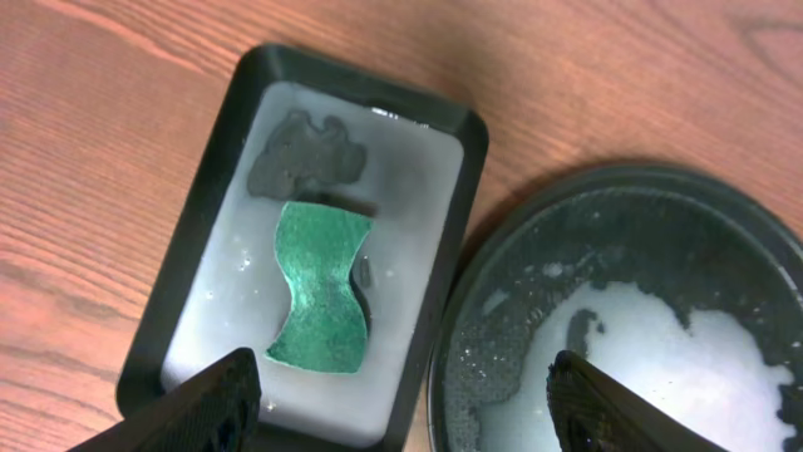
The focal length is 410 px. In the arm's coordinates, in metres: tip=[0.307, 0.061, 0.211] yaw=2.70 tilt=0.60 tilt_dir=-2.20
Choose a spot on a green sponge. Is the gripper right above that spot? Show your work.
Green sponge: pixel (321, 232)
Spot straight below the gripper: (365, 307)
Gap right in the picture ≈ -0.033 m
Gap up in the picture ≈ 0.053 m
Picture right, in the arm's axes = (cos(yaw), sin(yaw)) = (cos(2.70), sin(2.70)) = (-0.904, 0.427)
Picture up, in the arm's axes = (-sin(yaw), cos(yaw)) = (-0.427, -0.904)
Move = gap right · picture right + gap up · picture up = -0.033 · (-0.904, 0.427) + 0.053 · (-0.427, -0.904) = (0.007, -0.062) m
Target = tip + move = (0.307, 0.061) + (0.007, -0.062) = (0.314, -0.001) m
Distance to move = √(0.007² + (-0.062)²) = 0.062 m
Lined up (within 0.02 m)? 0.062 ≥ 0.02, so no
